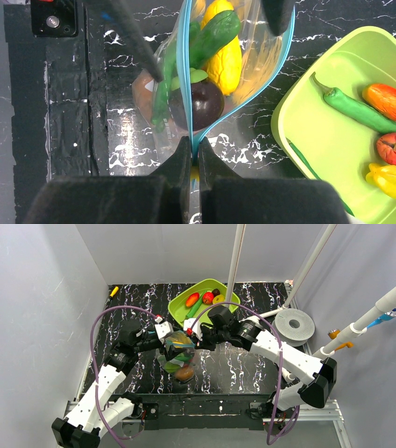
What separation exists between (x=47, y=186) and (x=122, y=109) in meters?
0.342

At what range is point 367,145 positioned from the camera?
412mm

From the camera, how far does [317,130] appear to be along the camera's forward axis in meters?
0.400

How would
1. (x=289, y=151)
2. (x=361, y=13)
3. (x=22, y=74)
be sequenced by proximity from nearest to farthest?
(x=289, y=151) < (x=22, y=74) < (x=361, y=13)

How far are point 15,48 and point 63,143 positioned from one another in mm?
177

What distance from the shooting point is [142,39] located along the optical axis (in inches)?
3.78

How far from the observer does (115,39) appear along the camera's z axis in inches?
14.16

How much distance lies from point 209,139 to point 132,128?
0.140 meters

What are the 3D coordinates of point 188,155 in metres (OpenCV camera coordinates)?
(-0.005, 0.021, 0.106)

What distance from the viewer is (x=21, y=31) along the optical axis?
34.0 cm

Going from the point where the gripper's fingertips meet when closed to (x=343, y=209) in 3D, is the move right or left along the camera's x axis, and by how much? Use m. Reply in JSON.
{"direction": "right", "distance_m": 0.025}

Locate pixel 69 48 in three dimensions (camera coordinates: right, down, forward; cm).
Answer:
(-22.6, -11.5, 35.1)

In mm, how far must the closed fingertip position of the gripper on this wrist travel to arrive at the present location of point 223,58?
120

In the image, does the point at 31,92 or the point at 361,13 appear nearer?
the point at 31,92

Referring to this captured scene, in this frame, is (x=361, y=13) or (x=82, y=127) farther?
(x=361, y=13)

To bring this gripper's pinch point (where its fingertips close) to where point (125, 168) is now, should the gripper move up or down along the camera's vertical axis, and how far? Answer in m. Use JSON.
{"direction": "down", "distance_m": 0.076}

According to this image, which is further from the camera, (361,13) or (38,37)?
(361,13)

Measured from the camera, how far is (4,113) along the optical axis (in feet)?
1.085

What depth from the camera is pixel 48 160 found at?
336 mm

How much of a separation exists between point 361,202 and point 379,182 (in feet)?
0.209

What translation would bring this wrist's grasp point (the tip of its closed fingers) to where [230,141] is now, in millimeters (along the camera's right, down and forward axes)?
(61, 32, 230)

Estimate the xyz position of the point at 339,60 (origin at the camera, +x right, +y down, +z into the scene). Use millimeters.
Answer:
(289, -109, 409)

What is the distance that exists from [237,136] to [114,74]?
0.251m

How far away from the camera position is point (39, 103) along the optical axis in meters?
0.338

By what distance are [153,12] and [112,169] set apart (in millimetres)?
292

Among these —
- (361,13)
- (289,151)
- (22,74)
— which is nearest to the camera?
(289,151)

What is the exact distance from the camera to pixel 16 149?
33.0cm
